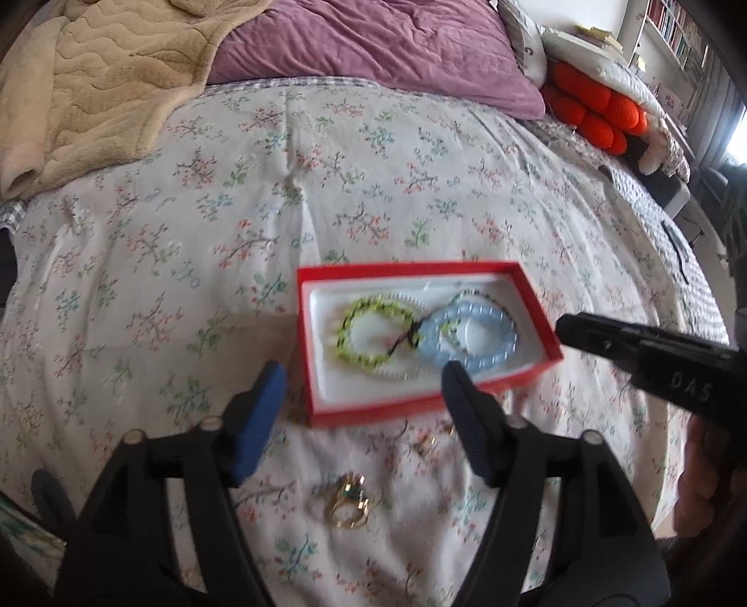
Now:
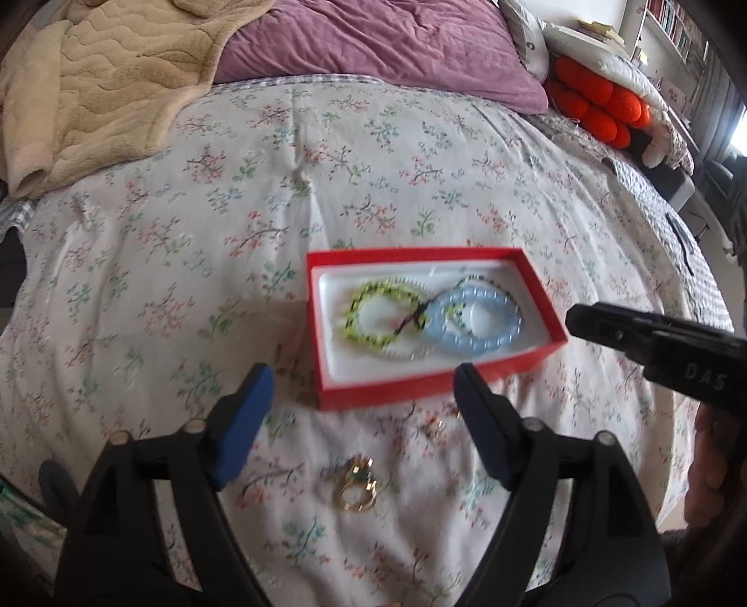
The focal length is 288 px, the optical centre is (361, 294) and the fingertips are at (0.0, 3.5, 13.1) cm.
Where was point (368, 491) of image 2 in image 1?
[360, 509]
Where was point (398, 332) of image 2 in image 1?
[391, 351]
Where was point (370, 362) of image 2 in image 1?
[362, 381]
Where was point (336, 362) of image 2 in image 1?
[327, 380]
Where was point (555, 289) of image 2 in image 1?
[551, 301]
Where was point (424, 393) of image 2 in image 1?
[417, 411]
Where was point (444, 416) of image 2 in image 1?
[437, 433]
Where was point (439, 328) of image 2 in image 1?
[433, 346]
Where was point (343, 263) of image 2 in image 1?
[335, 276]
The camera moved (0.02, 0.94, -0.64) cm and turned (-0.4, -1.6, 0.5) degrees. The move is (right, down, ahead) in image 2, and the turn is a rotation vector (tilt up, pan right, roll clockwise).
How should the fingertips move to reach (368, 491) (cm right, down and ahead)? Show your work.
In image 1: (360, 509)
Lens distortion: too large to triangulate
Depth: about 16.0 cm
Right of the camera: about 0.5 cm
Down from the camera: about 13.2 cm
Offset = (right, down, depth) - fingertips = (0.5, 13.2, 16.0) - (0.0, 3.5, 13.1) = (0.5, 9.7, 2.9) cm
Between the fingers? no
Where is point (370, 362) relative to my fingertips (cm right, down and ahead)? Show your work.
In image 1: (362, 381)
Lens distortion: too large to triangulate
Depth: about 17.2 cm
Right of the camera = (x - centre x) * depth / focal length = (370 - 361) * 17.2 / 288 = 0.5 cm
Down from the camera = (y - centre y) * depth / focal length = (362 - 294) * 17.2 / 288 = 4.1 cm
Offset = (right, down, depth) - fingertips = (0.5, 4.1, 17.2) - (0.0, 3.5, 13.1) = (0.5, 0.6, 4.1) cm
Between the fingers? no
